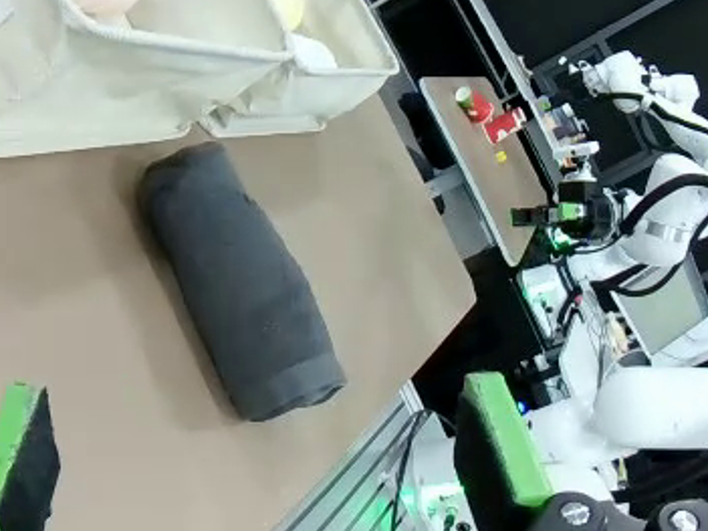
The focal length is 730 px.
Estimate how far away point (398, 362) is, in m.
0.791
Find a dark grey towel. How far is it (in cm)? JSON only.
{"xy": [245, 289], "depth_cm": 50.7}
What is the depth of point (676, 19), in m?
3.567
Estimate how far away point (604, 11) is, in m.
3.762
